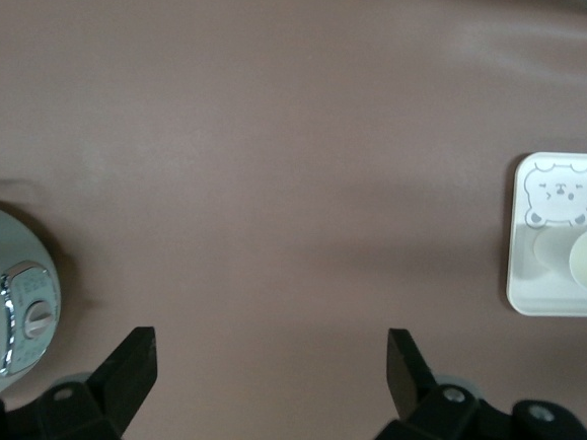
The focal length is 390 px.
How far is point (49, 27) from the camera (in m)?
0.499
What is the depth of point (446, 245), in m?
0.534
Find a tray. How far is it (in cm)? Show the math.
Location: (566, 303)
Endpoints: (561, 153), (561, 315)
Size in the image = 315 − 153 = 162 px
Actual size ≈ 22.4 cm
Depth = focal length × actual size / size in the image = 390 × 22.4 / 162 = 53.9 cm
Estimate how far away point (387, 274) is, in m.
0.534
